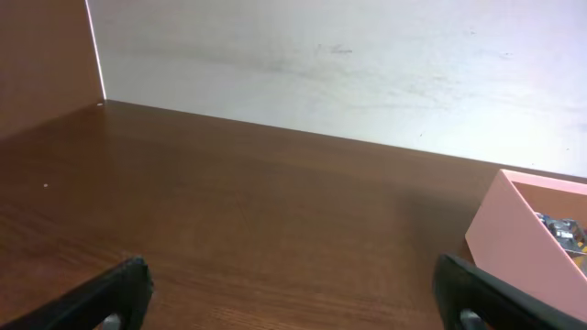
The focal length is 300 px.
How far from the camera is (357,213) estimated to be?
40.7 centimetres

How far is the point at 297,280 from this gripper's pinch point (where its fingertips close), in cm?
22.1

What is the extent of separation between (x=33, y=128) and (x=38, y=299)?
0.42m

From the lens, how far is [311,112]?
61.7 cm

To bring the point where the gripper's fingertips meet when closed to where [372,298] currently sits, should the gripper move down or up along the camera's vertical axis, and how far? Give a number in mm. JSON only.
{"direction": "down", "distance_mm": 96}

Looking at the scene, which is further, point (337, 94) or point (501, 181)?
point (337, 94)

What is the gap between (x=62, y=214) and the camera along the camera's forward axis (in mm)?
348

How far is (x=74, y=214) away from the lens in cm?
35.0

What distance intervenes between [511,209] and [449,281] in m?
0.27

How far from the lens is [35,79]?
0.54 meters

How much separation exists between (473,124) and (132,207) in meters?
0.59

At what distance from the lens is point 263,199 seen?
16.30 inches

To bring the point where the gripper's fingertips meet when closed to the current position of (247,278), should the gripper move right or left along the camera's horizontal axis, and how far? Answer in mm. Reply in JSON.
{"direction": "left", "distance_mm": 46}

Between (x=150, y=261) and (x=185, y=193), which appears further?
(x=185, y=193)

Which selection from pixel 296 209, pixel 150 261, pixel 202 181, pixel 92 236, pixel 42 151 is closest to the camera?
pixel 150 261

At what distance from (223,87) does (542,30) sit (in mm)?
575

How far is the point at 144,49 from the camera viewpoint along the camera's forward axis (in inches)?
24.63

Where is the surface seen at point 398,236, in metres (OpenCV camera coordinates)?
(0.130, 0.089, 0.371)

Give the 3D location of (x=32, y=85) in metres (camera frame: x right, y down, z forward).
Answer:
(-0.475, -0.145, 0.535)

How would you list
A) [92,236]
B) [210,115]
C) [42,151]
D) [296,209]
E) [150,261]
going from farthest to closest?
[210,115] → [42,151] → [296,209] → [92,236] → [150,261]

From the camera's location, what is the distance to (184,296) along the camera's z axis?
270mm

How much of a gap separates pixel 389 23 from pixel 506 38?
0.19m

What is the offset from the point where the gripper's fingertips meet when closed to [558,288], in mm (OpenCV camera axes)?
(198, 58, 125)

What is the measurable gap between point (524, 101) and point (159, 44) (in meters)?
0.71

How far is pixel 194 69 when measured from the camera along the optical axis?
62.3cm

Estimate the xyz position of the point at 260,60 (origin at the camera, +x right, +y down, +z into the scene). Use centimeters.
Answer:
(-6.6, -20.7, 58.9)

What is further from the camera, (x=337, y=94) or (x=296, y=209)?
(x=337, y=94)
